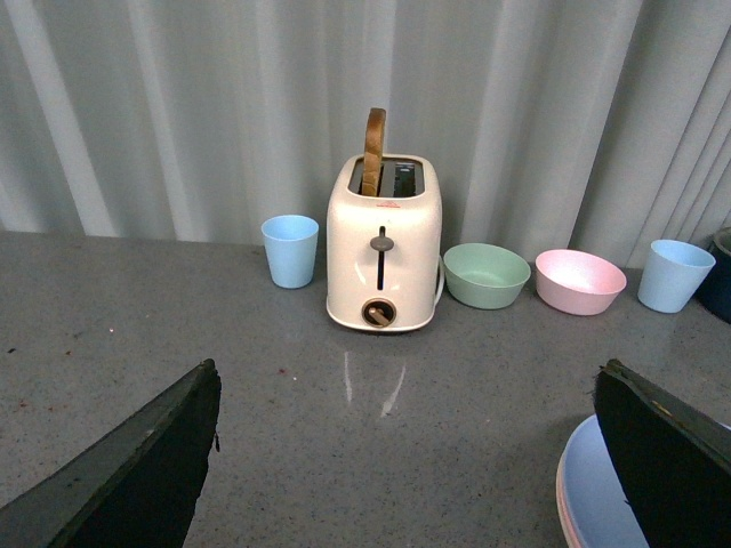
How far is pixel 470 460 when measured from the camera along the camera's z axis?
1.352 ft

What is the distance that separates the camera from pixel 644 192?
651mm

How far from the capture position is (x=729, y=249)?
0.618 m

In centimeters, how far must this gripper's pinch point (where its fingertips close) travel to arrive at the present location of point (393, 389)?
39.6

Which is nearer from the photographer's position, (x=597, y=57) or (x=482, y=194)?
(x=597, y=57)

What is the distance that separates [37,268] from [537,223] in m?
0.753

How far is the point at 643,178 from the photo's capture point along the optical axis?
2.093 ft

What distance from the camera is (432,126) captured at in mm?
669

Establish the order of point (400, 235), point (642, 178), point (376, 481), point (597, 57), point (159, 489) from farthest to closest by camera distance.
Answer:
point (642, 178) > point (597, 57) > point (400, 235) > point (376, 481) > point (159, 489)

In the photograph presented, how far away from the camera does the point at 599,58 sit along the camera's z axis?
0.552 m

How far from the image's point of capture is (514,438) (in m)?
0.434

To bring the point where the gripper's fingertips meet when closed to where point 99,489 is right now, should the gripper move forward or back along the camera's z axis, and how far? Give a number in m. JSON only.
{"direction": "back", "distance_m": 0.040}

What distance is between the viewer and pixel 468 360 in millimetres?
529

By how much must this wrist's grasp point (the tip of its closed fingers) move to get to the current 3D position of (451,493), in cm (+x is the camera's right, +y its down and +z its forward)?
(6.4, 15.8, 28.1)

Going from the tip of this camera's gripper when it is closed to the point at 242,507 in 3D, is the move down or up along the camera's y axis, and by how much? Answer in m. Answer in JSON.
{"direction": "down", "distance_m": 0.162}

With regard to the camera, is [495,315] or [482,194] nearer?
[495,315]

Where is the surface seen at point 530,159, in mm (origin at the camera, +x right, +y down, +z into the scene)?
(243, -179, 667)

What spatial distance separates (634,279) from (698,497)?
72.8 centimetres

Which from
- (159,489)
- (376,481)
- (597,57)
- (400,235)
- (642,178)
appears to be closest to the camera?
(159,489)

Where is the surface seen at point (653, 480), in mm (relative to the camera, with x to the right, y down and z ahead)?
(53, 36, 82)

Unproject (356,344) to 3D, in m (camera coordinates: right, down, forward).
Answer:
(-0.010, 0.076, 0.549)

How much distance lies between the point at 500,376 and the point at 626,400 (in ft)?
1.443

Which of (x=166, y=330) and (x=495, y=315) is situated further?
(x=495, y=315)

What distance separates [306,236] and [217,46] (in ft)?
0.925

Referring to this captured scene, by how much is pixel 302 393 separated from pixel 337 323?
0.415ft

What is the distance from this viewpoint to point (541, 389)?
49.2cm

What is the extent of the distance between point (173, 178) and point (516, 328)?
0.543 m
